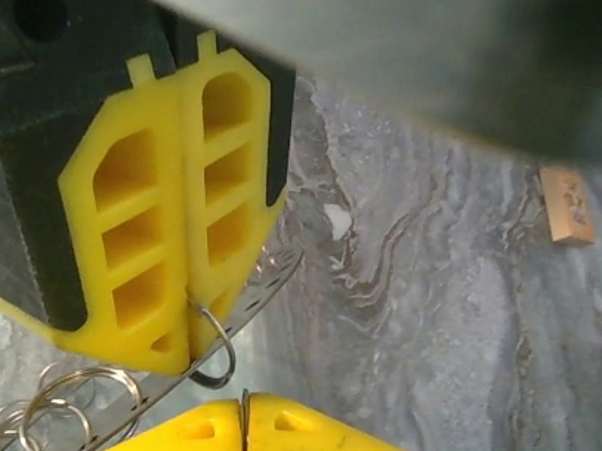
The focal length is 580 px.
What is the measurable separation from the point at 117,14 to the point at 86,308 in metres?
0.041

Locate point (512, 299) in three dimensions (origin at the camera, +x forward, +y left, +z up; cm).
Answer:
(39.6, -13.7, -4.8)

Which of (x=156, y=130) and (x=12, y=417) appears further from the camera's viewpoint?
(x=12, y=417)

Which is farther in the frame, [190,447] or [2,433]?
[2,433]

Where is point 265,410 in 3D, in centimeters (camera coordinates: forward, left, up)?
(8.6, 0.5, -2.7)

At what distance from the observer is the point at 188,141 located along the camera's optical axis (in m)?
0.082

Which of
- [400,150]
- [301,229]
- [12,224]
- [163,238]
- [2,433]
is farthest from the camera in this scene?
[400,150]

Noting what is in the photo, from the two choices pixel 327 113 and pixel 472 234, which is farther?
pixel 472 234

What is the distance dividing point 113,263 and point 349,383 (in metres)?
0.238

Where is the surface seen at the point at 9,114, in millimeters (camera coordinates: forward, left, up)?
(59, 31, 12)

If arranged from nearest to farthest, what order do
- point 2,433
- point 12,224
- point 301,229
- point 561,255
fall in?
point 12,224, point 2,433, point 301,229, point 561,255

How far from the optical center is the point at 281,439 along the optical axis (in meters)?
0.076

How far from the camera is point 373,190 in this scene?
36.0 cm

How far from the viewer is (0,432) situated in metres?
0.201

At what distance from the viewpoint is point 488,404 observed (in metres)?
0.351

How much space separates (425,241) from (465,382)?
85mm

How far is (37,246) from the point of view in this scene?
6.9 centimetres

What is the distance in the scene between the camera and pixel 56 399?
0.218 meters

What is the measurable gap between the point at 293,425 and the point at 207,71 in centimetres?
5.1

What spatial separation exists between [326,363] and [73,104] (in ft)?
0.825

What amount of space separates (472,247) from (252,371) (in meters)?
0.187

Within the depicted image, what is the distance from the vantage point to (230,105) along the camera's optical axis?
91mm

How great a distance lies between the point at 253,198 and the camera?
102 mm
